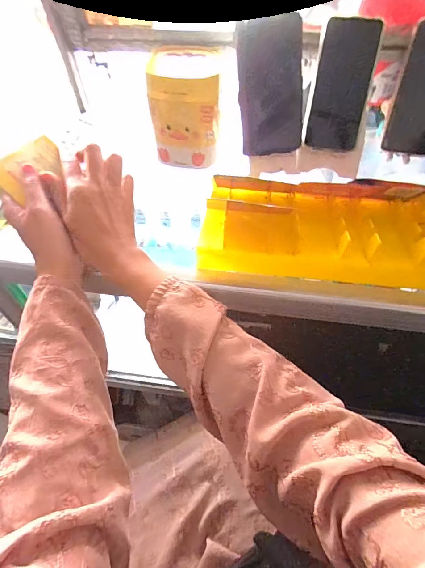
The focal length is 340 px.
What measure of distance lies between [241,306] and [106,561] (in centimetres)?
28.2

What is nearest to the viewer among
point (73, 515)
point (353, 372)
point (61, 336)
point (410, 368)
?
point (73, 515)

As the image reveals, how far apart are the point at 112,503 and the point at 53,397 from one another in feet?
0.333

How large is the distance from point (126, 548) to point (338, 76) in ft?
1.931

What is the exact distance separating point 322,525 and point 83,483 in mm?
192

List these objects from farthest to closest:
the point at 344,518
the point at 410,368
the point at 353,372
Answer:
the point at 353,372 → the point at 410,368 → the point at 344,518

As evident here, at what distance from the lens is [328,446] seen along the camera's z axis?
26.0 cm

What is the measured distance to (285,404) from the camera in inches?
11.64

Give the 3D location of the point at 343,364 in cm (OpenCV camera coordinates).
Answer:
(31.3, 19.2, 80.8)

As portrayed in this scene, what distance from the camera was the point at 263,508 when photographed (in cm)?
30.6

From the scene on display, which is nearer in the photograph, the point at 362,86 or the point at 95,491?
the point at 95,491

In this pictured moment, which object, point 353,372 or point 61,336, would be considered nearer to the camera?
point 61,336

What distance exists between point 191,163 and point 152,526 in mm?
596

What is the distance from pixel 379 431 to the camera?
27.0cm

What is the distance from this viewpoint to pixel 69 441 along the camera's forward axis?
291 millimetres

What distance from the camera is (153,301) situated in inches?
13.48

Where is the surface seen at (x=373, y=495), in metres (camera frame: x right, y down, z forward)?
(0.108, 0.141, 0.226)

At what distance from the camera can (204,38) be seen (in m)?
0.497

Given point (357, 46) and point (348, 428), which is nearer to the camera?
point (348, 428)

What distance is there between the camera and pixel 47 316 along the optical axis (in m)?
0.329

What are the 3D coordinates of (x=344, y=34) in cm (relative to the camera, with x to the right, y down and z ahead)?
(17.3, -32.7, 44.4)

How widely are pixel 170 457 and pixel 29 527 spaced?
0.440 m

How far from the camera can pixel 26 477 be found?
10.54 inches
